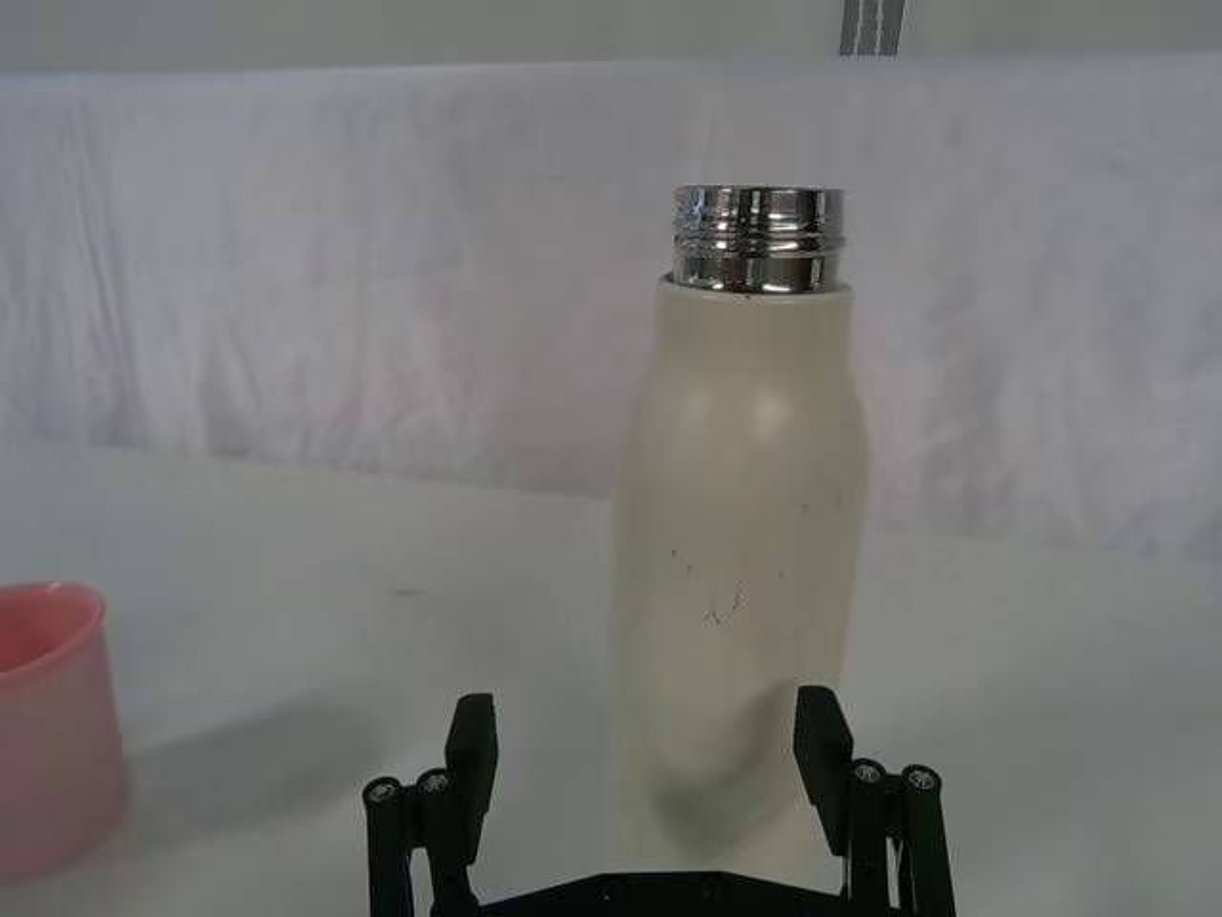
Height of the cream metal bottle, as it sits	22.1 centimeters
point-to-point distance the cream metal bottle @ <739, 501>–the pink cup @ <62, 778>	25.1 centimeters
